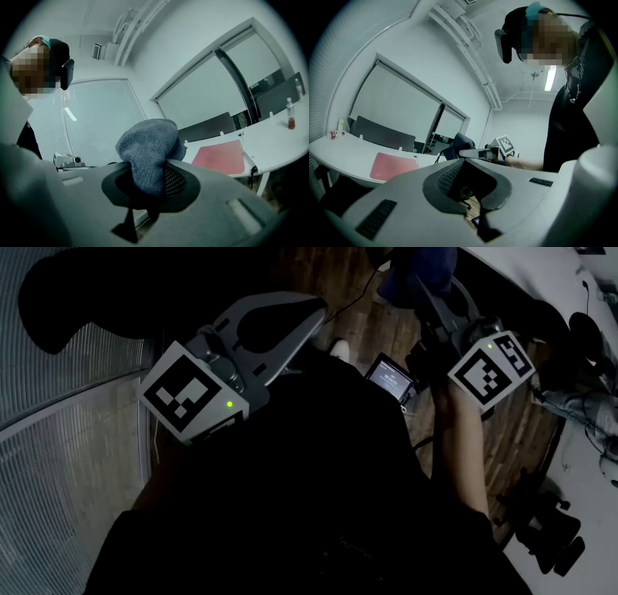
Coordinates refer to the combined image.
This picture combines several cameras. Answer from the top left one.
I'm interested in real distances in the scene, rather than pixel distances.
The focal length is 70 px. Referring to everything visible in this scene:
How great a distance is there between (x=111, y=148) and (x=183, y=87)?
1.33 metres

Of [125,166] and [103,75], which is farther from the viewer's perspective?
[103,75]

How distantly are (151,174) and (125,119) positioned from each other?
42.42 inches

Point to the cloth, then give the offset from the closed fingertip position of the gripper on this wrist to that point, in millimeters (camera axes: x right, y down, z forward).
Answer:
(148, 151), offset (-1, -15, -17)

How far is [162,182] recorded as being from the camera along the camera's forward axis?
84mm

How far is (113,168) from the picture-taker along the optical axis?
0.07 metres

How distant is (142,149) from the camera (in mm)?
90

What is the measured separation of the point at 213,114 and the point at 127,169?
1.14 m

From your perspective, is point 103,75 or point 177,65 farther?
point 103,75

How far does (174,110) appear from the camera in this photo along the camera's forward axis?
1254 millimetres

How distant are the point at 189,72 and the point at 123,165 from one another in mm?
1239

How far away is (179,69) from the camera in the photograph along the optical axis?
82.7 cm

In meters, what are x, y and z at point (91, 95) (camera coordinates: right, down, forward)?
(-0.921, -0.400, 0.846)

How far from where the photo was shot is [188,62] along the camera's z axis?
0.72 m

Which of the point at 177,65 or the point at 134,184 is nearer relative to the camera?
the point at 134,184

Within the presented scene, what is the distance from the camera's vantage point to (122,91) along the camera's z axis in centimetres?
117.7

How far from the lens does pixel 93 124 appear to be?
2.555ft

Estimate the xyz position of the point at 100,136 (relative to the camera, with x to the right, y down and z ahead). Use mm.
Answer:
(-663, 180, 792)
